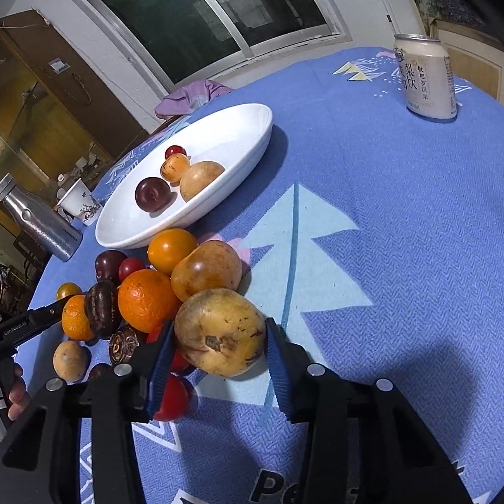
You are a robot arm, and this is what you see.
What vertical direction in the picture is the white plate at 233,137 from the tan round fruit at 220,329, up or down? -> Up.
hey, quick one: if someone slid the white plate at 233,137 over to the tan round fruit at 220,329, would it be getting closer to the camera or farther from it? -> Closer.
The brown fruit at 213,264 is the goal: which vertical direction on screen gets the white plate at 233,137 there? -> Down.
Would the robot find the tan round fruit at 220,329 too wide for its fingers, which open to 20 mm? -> Yes.
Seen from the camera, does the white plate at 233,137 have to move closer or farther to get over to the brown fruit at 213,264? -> Closer.
